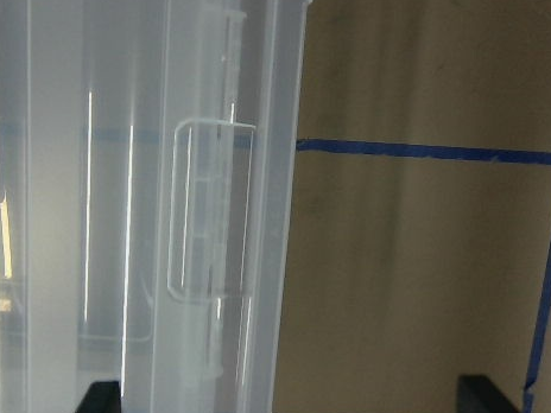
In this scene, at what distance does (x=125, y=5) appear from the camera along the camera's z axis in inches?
14.56

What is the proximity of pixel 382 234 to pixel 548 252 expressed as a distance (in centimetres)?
14.0

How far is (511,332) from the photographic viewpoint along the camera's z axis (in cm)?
48.6

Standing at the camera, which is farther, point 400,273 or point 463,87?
point 400,273

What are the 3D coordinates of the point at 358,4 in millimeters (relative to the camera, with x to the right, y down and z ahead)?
(62, -153, 417)

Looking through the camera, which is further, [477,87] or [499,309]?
[499,309]

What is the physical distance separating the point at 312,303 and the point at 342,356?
0.056 metres

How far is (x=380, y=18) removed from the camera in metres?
0.421

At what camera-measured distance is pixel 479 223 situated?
46.3 centimetres

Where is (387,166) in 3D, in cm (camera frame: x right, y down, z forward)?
(8.9, -3.2, 44.7)

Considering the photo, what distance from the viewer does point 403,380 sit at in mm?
489

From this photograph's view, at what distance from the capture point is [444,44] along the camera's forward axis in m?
0.429

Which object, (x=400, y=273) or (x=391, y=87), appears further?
(x=400, y=273)

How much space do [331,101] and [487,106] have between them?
4.84 inches

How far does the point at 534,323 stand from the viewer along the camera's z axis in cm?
48.6

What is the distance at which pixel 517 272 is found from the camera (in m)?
0.475

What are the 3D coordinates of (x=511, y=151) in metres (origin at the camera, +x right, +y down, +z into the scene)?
(0.188, -0.044, 0.451)

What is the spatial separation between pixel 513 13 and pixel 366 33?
0.113 meters

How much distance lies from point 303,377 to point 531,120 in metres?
0.282

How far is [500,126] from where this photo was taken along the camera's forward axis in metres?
0.446

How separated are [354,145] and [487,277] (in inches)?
6.31
